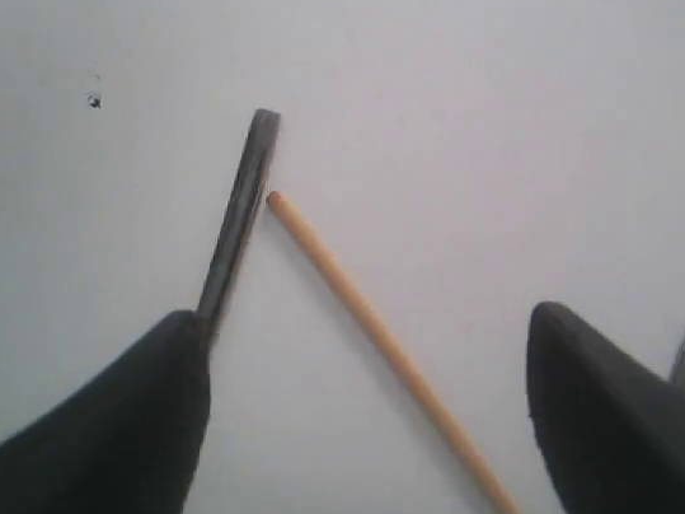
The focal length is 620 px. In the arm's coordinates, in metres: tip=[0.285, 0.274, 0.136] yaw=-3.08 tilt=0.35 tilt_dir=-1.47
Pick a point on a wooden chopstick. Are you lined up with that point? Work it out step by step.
Wooden chopstick: at (388, 342)
Spot straight below the gripper: (357, 301)
Error right in the image ≈ 0.013 m
Error up in the image ≈ -0.017 m
Image right, in the arm's axes = (cos(yaw), sin(yaw)) = (cos(-3.08), sin(-3.08)) = (-0.998, -0.062)
Image up, in the arm's axes = (-sin(yaw), cos(yaw)) = (0.062, -0.998)
Move = error right × image right + error up × image up = 0.013 × (-0.998, -0.062) + (-0.017) × (0.062, -0.998) = (-0.014, 0.016) m
Goal = tip + move = (0.285, 0.274) + (-0.014, 0.016) = (0.271, 0.290) m
Length of the move = √((-0.014)² + 0.016²) = 0.021 m
Lined up (within 0.02 m)? 0.021 ≥ 0.02, so no
